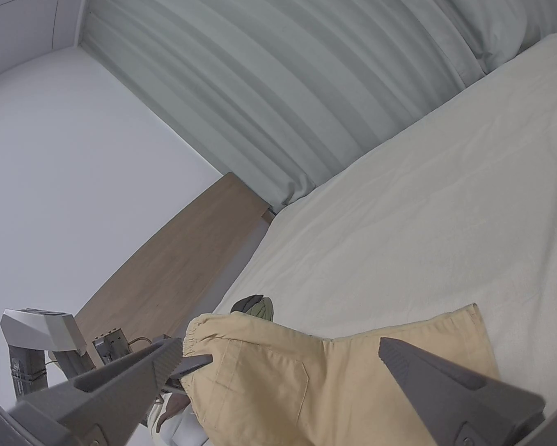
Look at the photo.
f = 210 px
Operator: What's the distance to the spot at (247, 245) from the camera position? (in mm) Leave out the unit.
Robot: 1328
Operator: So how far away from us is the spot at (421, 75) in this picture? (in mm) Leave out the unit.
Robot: 754
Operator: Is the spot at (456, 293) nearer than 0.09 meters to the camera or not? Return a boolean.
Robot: false
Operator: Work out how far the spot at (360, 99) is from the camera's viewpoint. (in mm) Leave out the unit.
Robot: 926
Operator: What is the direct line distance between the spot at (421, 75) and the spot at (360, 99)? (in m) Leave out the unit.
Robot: 0.317
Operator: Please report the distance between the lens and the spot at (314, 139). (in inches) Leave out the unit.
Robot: 45.8
